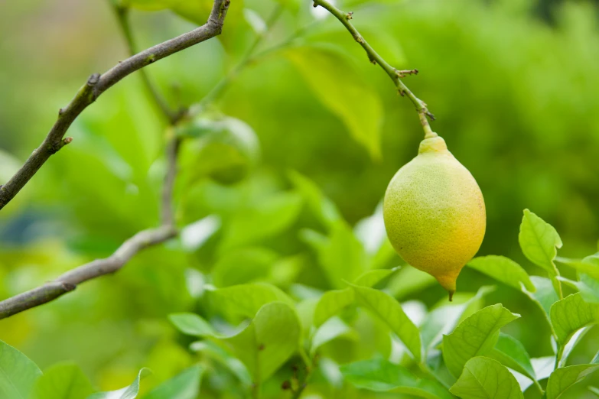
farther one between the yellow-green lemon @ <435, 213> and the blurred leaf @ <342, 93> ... the blurred leaf
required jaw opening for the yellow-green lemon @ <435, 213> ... 5.5 cm
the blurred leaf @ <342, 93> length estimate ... 10.1 cm
